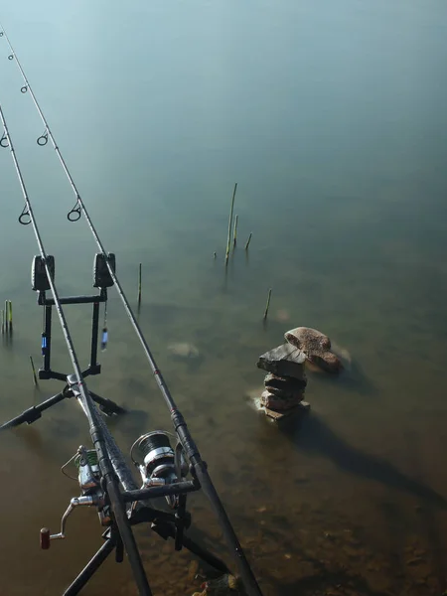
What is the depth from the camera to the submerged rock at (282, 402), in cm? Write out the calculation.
Edges: (260, 397), (302, 400)
Real size across the line of sight ≈ 31.5 cm
Apparent size = √((302 − 260)² + (400 − 397)²) = 42 px
Focal length ≈ 720 px
Depth = focal length × real size ÷ apparent size = 720 × 31.5 ÷ 42 = 540.0 cm
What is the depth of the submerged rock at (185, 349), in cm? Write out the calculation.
Edges: (168, 350), (198, 350)
Real size across the line of sight ≈ 26.2 cm
Apparent size = 198 − 168 = 30 px
Depth = focal length × real size ÷ apparent size = 720 × 26.2 ÷ 30 = 628.8 cm
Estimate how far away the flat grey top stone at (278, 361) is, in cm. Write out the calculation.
Edges: (257, 362), (305, 361)
Real size across the line of sight ≈ 34.8 cm
Apparent size = √((305 − 257)² + (362 − 361)²) = 48 px
Depth = focal length × real size ÷ apparent size = 720 × 34.8 ÷ 48 = 522.0 cm
